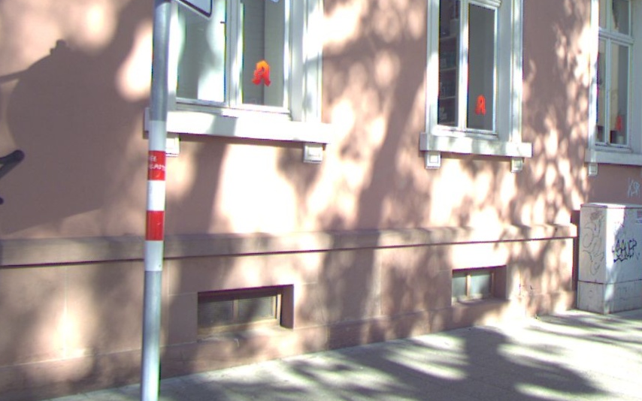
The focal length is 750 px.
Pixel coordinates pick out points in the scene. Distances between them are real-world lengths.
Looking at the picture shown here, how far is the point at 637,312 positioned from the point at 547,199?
143cm

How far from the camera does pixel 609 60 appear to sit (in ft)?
27.6

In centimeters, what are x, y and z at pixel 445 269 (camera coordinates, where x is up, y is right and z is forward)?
(-57, 108, 641)

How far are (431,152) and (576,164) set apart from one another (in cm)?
221

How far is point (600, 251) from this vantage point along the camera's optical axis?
7497mm

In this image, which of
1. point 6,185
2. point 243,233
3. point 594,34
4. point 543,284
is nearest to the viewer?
point 6,185

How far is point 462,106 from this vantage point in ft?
22.5

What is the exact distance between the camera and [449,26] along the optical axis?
7.80m

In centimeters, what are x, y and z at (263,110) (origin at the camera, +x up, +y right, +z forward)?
(64, -41, 548)

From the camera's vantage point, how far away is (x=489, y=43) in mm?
7263

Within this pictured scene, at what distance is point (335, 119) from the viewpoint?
5679 millimetres

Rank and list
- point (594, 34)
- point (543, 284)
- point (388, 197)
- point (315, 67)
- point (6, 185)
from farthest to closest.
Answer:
point (594, 34) → point (543, 284) → point (388, 197) → point (315, 67) → point (6, 185)

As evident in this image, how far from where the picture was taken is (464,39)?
759 centimetres

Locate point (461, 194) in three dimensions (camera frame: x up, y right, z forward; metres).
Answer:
(0.06, 1.25, 6.59)

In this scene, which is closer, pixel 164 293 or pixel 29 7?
pixel 29 7

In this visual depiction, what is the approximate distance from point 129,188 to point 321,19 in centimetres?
192

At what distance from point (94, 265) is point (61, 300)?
273mm

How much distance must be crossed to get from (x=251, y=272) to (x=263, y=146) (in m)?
0.85

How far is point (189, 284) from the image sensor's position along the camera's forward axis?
487 centimetres

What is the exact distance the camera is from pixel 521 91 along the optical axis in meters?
7.09

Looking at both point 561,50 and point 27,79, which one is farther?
point 561,50

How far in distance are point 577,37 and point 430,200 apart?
109 inches
